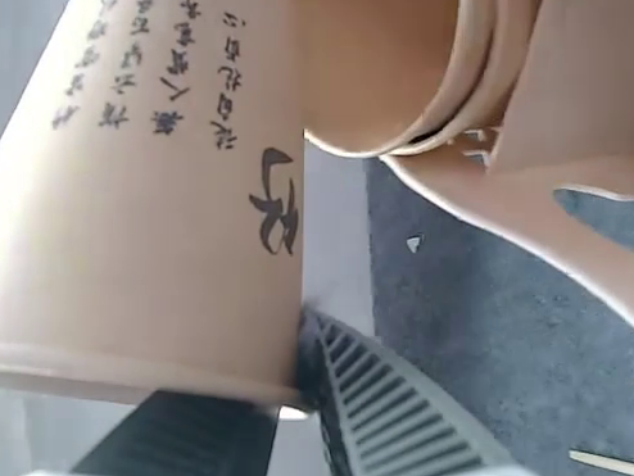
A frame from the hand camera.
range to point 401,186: 38 cm.
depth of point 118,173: 10 cm.
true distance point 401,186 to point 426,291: 7 cm.
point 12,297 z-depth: 8 cm.
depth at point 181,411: 10 cm.
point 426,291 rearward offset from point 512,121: 22 cm.
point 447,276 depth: 36 cm.
